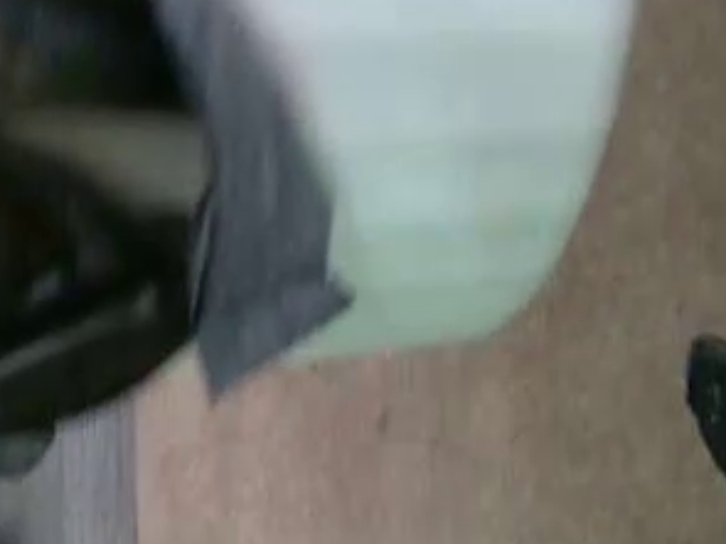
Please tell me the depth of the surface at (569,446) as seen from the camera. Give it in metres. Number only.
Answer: 0.470
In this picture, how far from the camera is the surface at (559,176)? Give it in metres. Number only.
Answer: 0.224
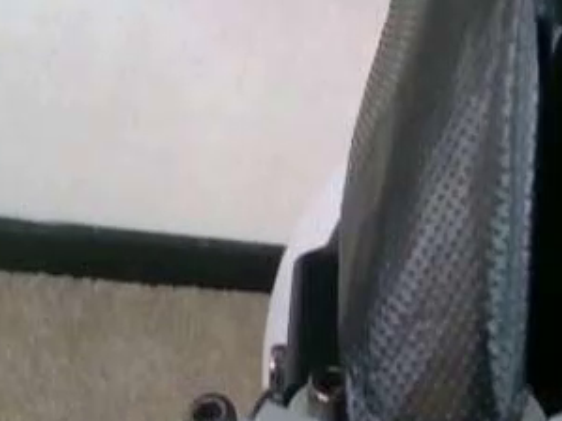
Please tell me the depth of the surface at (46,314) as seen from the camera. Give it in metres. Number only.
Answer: 0.587
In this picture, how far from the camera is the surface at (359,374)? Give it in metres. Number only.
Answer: 0.086
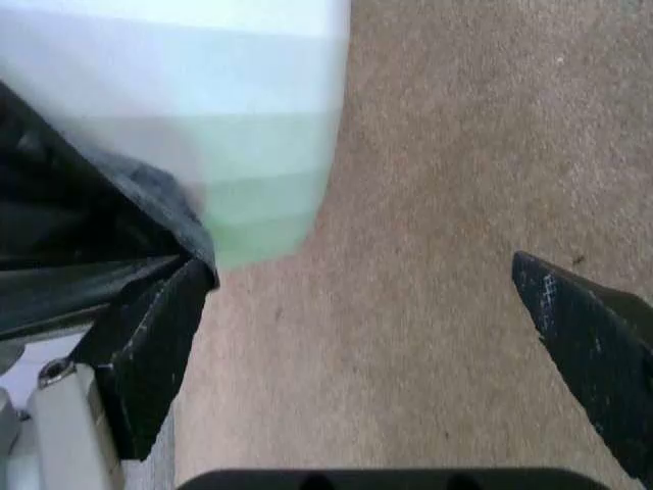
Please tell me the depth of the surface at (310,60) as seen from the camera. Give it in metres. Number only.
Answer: 0.109
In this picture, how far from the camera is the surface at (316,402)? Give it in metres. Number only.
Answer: 0.427
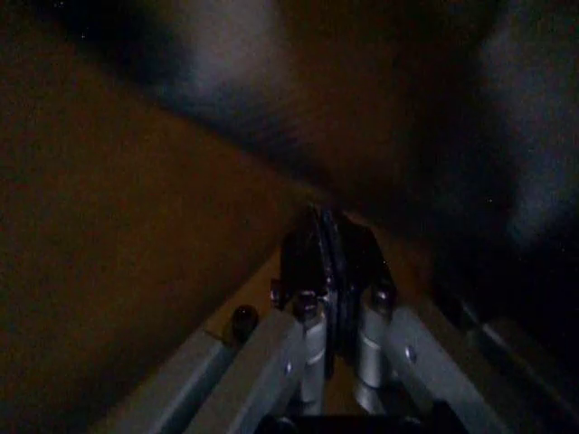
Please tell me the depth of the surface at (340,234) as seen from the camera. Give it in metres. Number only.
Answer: 0.121
